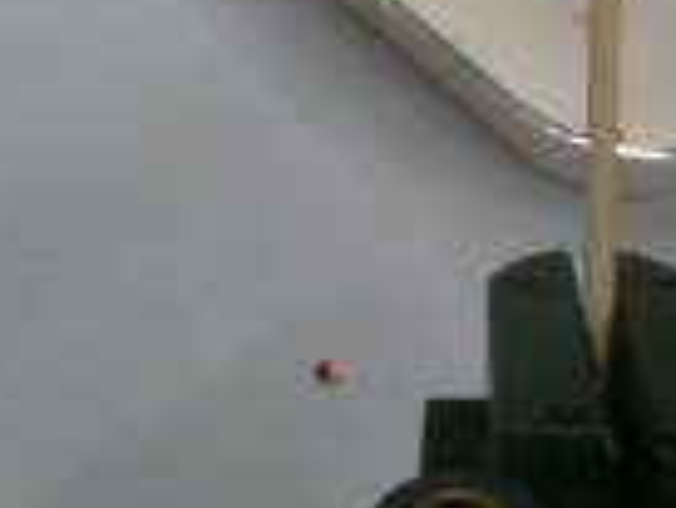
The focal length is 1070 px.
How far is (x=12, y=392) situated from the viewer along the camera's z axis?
0.15 metres

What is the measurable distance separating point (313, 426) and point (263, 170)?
1.78 inches

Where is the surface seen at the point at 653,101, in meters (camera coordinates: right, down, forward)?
(0.054, -0.026, 0.179)

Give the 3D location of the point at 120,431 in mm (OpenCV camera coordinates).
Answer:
(-29, 24, 148)

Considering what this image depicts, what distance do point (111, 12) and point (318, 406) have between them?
0.08 m

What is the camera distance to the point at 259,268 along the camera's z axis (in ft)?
0.53

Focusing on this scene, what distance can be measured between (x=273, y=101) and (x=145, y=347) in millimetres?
50

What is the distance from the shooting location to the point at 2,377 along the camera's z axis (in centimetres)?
15.3

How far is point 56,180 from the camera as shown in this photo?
0.17 metres

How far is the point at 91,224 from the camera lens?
16.7 cm

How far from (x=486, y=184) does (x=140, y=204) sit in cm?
5.4

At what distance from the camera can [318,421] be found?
14.8 centimetres

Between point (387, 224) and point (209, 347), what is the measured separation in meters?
0.03

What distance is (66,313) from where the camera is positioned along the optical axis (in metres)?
0.16

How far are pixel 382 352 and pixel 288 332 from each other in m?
0.01

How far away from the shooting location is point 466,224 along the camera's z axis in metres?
0.17

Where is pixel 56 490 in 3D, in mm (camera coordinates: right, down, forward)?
(-36, 31, 143)

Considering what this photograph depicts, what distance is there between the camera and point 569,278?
96mm
